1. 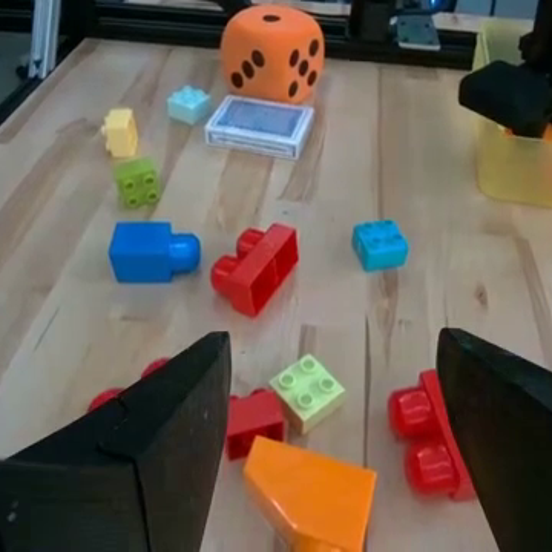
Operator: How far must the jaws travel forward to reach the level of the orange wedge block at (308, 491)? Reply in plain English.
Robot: Something like 86 mm.
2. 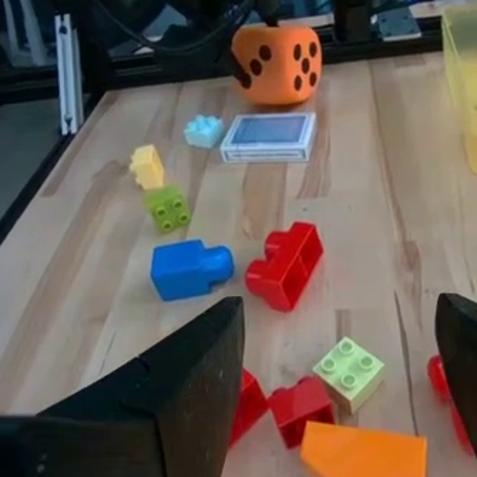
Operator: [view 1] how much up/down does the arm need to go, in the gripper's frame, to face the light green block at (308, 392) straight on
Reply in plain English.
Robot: Moving 106 mm down aligns it.
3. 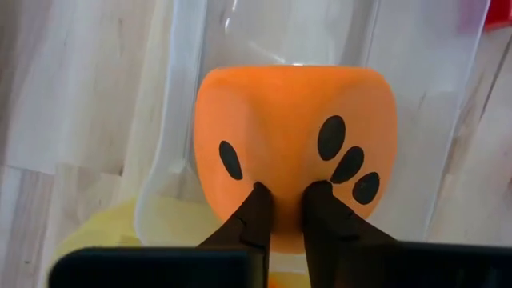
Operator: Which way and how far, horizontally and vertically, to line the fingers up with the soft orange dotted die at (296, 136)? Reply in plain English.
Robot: Needs 2 mm right and 30 mm up to point at the soft orange dotted die at (296, 136).
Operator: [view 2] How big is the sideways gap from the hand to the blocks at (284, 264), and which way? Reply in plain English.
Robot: Probably 27 mm left.
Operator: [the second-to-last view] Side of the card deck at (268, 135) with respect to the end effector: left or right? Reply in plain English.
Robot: Left!
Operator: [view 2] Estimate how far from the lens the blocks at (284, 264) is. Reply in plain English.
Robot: Maybe 331 mm.
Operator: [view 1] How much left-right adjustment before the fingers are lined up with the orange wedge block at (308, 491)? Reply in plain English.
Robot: That's 5 mm left.
